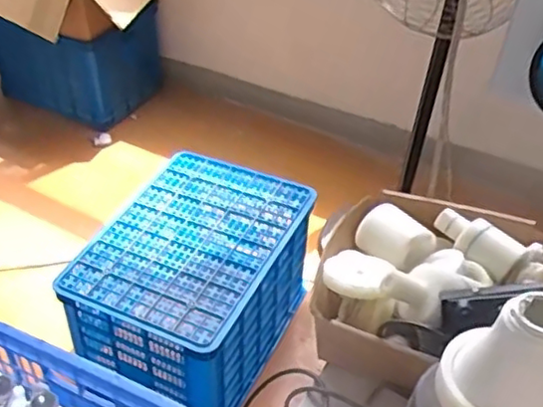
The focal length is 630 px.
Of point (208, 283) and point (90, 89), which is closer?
point (208, 283)

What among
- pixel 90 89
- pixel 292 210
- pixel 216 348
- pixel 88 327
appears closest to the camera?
pixel 216 348

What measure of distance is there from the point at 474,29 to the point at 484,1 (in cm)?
7.0

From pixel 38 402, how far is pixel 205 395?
1.186 ft

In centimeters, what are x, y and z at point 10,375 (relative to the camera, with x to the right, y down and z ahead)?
(-54.6, 35.9, 123.3)

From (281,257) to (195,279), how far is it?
24.3 cm

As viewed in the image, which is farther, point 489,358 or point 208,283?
point 208,283

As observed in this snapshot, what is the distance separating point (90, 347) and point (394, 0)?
3.612ft

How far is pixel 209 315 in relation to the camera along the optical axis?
50.97 inches

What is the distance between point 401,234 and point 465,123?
1.140 meters

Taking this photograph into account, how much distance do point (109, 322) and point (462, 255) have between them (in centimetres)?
92.7

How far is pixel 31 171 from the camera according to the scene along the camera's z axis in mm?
2386

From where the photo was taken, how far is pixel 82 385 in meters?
1.149

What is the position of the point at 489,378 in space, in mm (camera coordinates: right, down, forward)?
(98, 81, 295)

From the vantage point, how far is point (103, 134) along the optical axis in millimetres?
2537

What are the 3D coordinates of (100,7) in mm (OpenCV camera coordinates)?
(-596, -668, 2205)

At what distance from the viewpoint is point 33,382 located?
1.235m

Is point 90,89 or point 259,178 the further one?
point 90,89

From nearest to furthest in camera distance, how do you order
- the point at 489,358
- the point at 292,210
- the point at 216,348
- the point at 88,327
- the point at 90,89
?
the point at 489,358
the point at 216,348
the point at 88,327
the point at 292,210
the point at 90,89

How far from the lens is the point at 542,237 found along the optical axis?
0.707 meters

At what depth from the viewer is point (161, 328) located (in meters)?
1.288

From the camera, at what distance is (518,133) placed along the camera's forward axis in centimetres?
173.8

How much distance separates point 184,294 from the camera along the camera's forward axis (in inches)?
53.21
